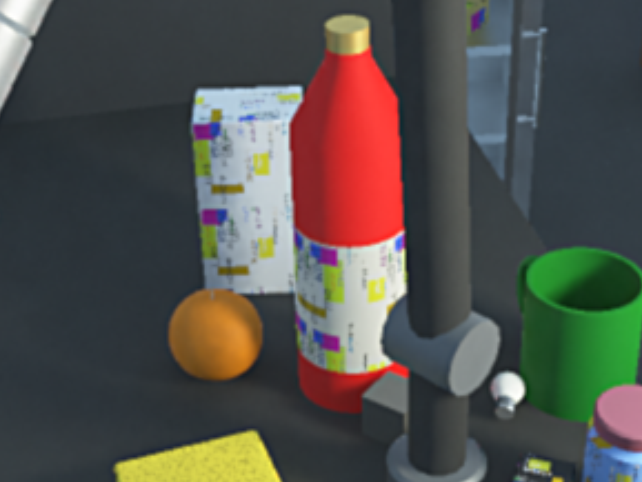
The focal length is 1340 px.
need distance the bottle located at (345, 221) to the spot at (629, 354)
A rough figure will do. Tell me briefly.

~24 cm

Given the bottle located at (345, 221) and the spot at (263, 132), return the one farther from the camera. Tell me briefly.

I'd go with the spot at (263, 132).

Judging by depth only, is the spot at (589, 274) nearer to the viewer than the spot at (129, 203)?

yes

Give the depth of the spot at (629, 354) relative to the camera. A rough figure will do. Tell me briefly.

The depth is 102 cm.

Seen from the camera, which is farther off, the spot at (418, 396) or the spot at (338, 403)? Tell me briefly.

I'd go with the spot at (338, 403).

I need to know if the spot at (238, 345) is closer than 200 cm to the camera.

yes

